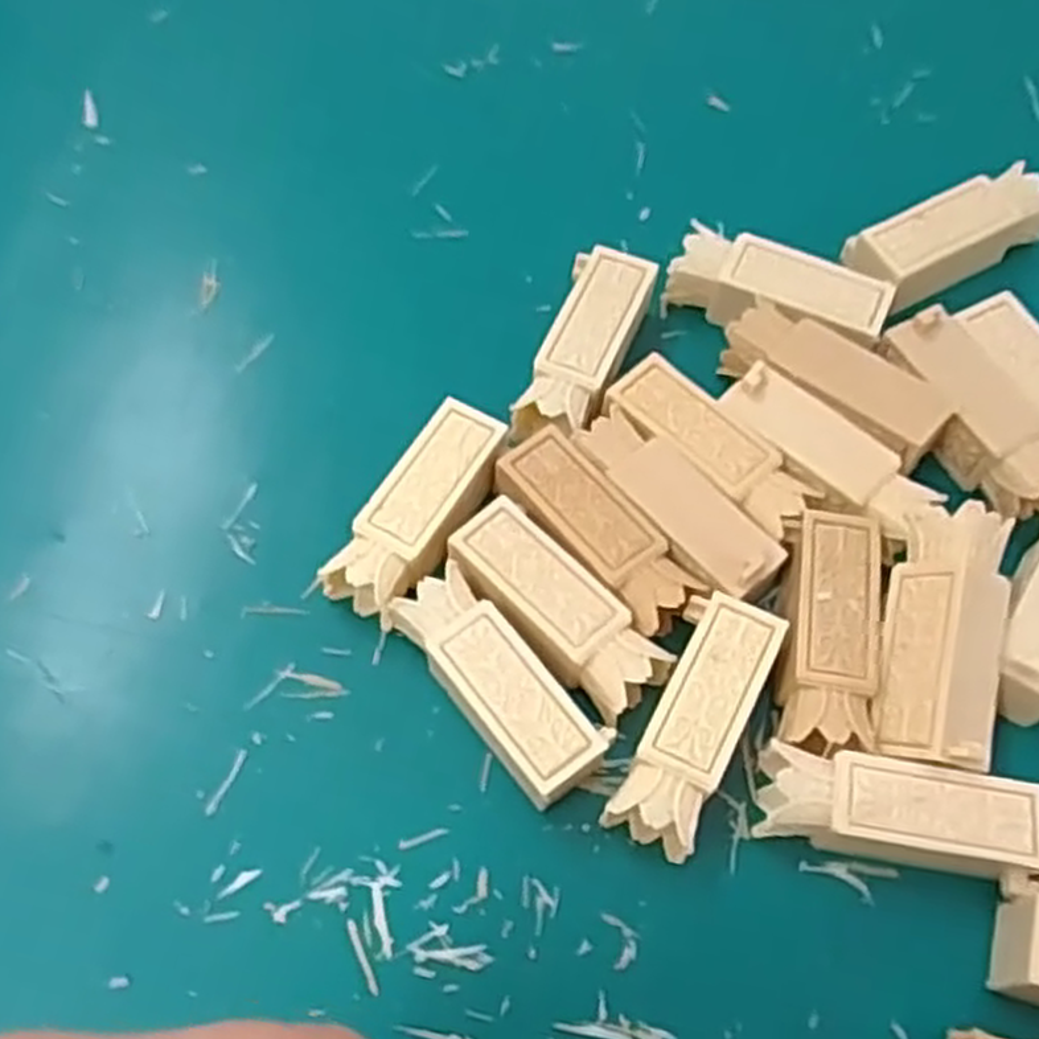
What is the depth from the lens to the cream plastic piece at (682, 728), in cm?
25.1
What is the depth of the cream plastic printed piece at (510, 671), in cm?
25.5
